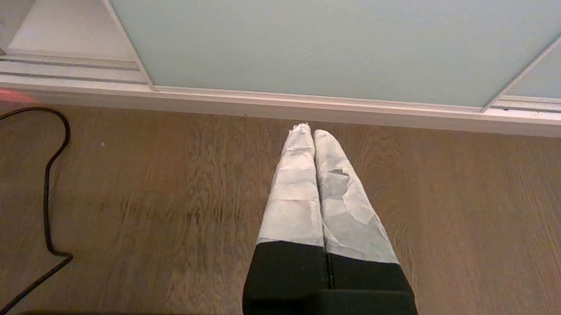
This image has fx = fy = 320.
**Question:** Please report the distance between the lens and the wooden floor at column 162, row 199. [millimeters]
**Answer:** Roughly 734 mm

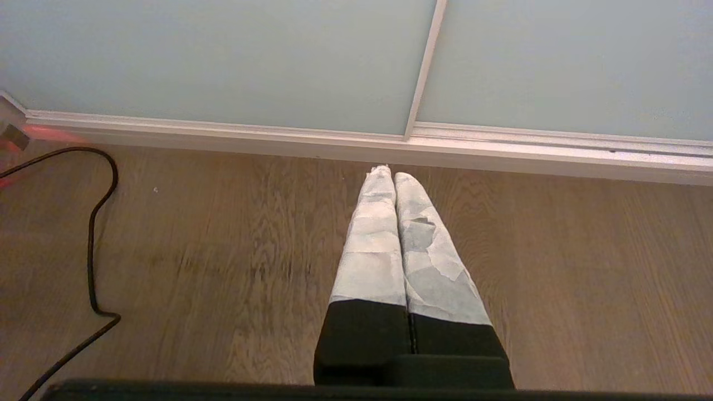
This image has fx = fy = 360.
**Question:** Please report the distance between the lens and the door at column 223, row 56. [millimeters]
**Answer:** Roughly 603 mm

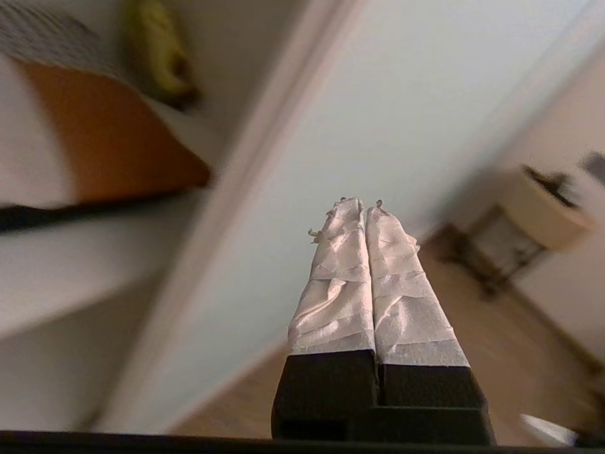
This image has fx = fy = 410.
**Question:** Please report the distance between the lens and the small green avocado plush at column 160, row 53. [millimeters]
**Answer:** Roughly 799 mm

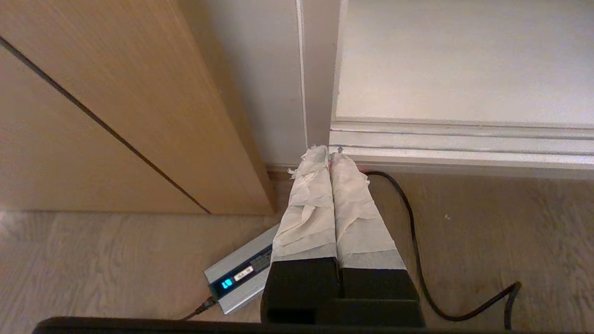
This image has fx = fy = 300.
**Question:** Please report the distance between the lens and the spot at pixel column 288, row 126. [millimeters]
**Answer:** Roughly 569 mm

